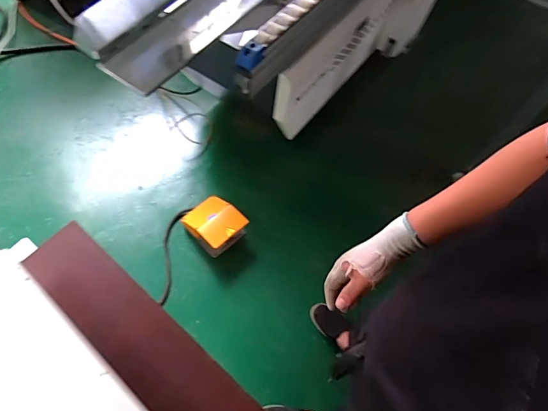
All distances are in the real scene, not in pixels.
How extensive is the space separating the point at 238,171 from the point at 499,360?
1555 millimetres

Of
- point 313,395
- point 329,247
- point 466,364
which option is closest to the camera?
point 466,364

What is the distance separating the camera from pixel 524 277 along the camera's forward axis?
30.0 cm

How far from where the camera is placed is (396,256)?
1.890ft

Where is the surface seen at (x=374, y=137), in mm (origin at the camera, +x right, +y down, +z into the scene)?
(486, -330, 2038)

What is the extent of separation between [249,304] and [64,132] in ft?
3.958

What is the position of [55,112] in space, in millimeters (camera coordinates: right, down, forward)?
(-1062, -452, 1763)

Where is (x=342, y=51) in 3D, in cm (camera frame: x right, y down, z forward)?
(25.3, -59.5, 159.2)

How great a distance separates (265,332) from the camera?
1459 millimetres

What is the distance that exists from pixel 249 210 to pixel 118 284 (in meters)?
0.963

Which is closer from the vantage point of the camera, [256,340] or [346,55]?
[256,340]

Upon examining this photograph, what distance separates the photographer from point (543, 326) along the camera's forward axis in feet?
0.883

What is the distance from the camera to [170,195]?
1647 mm

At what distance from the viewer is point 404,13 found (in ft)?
5.987

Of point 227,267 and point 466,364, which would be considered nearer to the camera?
point 466,364

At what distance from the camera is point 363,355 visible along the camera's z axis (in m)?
0.558

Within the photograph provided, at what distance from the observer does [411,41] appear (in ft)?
6.401

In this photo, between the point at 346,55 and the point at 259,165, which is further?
the point at 259,165

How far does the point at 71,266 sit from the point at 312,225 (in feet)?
3.823

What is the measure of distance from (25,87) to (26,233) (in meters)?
0.895

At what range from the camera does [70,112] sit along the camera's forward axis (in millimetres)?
1804

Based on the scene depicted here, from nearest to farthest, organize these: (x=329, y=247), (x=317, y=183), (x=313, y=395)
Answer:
(x=313, y=395), (x=329, y=247), (x=317, y=183)

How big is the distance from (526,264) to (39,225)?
1713 mm
